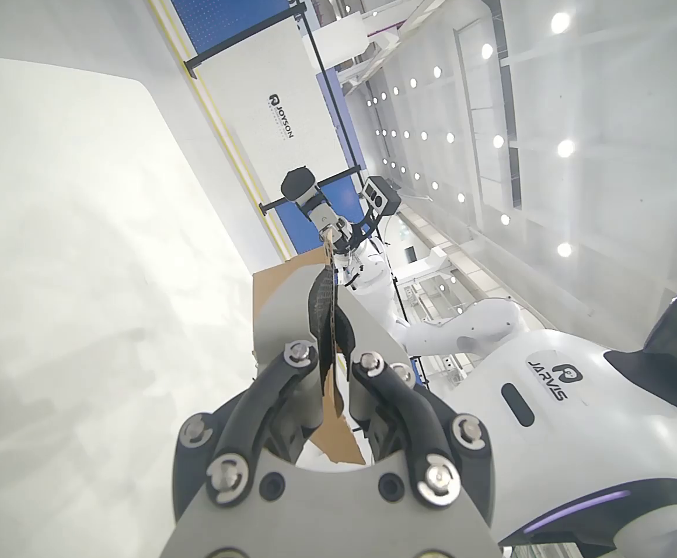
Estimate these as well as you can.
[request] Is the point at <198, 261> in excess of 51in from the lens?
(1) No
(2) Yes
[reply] 1
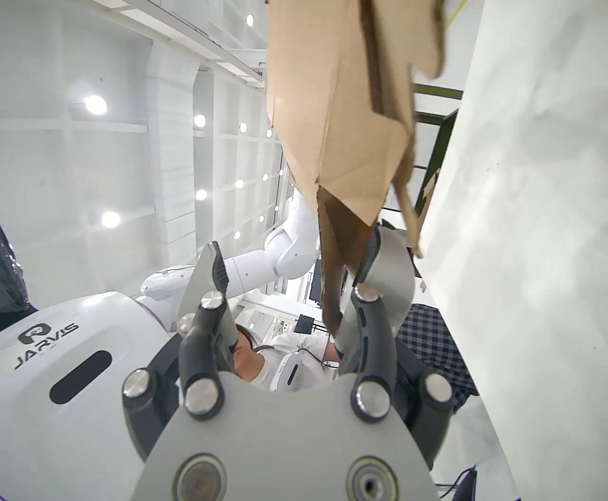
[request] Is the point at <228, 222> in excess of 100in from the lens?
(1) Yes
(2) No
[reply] 1
